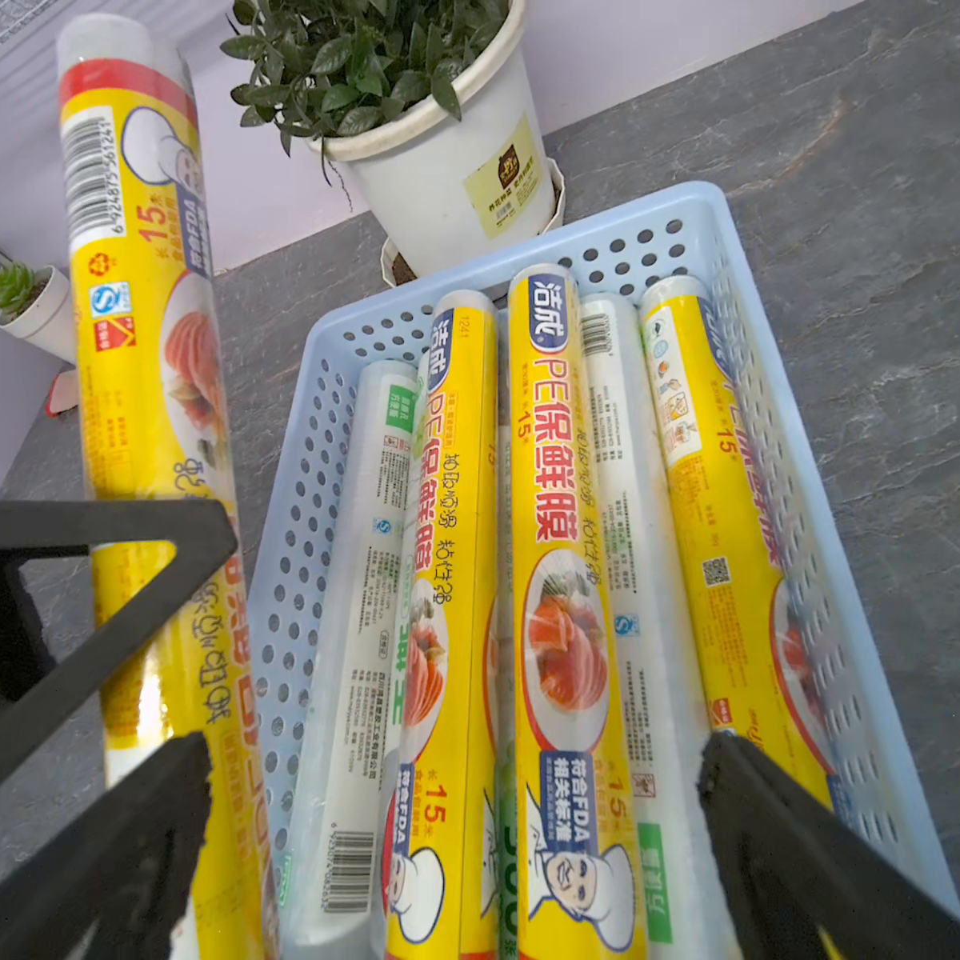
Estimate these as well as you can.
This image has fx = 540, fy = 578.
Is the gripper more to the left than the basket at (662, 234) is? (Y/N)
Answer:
Y
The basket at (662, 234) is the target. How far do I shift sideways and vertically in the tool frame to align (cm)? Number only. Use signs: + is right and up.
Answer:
(11.4, 6.3)
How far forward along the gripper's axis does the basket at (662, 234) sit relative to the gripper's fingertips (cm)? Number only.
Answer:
25.4
